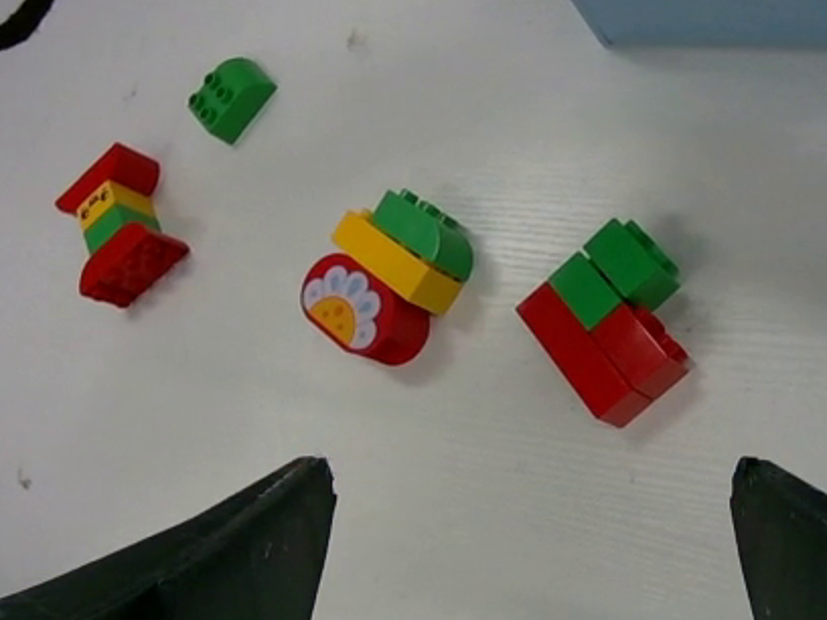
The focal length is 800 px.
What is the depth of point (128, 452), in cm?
48.1
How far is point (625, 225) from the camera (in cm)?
33.7
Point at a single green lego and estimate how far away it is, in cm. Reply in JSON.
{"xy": [234, 96], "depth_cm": 47.5}
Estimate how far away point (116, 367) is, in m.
0.501
